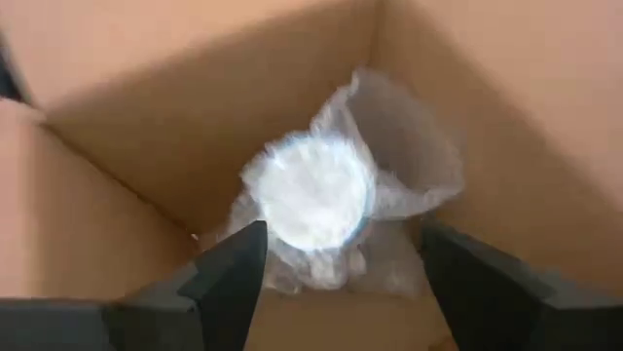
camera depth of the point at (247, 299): 8.4 centimeters
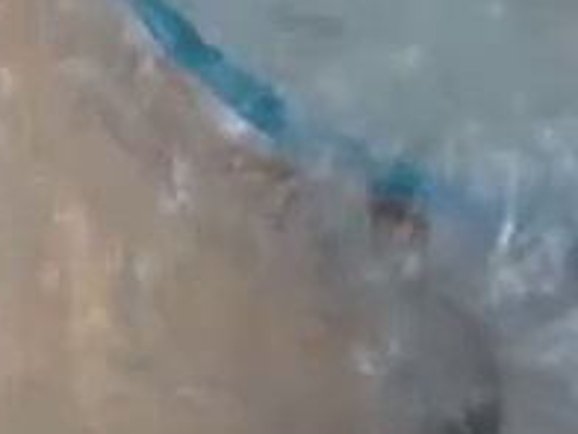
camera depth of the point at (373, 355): 14.6 centimeters
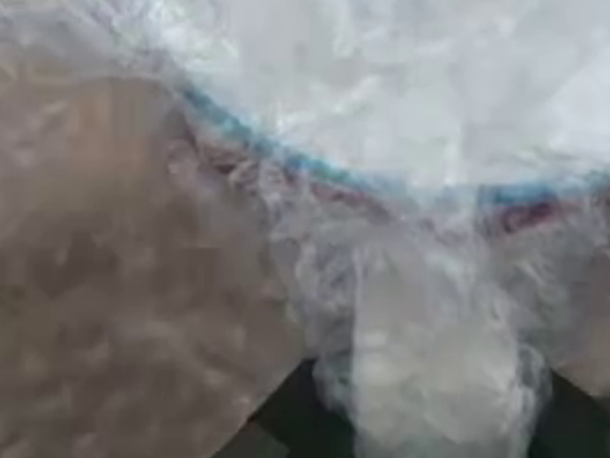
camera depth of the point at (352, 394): 7.6 centimeters
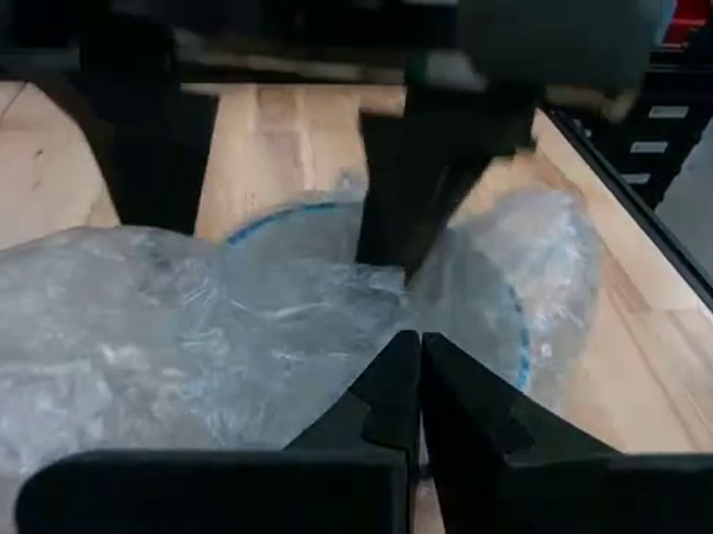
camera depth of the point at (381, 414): 6.7 centimeters
